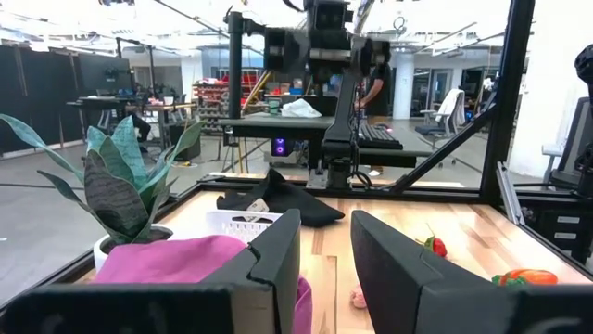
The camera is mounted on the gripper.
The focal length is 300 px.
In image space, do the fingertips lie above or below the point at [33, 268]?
Above.
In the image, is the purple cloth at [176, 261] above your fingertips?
No.
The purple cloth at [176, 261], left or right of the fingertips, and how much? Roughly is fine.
0.14m to the left.
